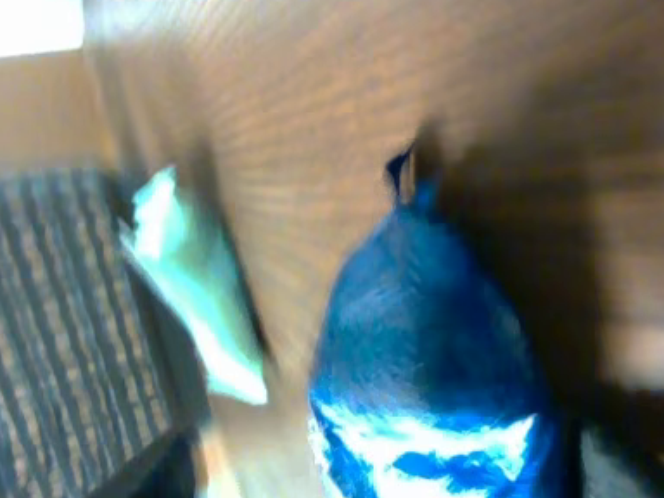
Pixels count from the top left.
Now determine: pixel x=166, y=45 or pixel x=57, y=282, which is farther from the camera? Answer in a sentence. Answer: My answer is pixel x=57, y=282.
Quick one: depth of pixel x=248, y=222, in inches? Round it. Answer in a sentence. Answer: That's 10 inches.
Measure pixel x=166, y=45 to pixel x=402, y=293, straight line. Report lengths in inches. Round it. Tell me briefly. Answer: Approximately 11 inches.
